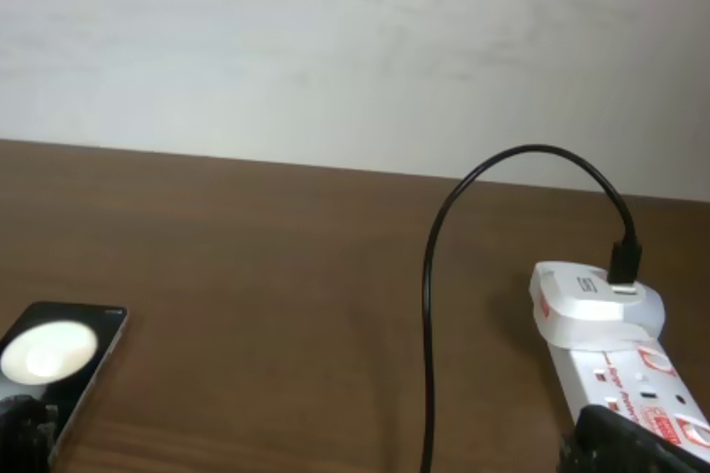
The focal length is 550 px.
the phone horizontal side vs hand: left
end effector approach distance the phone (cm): 19.7
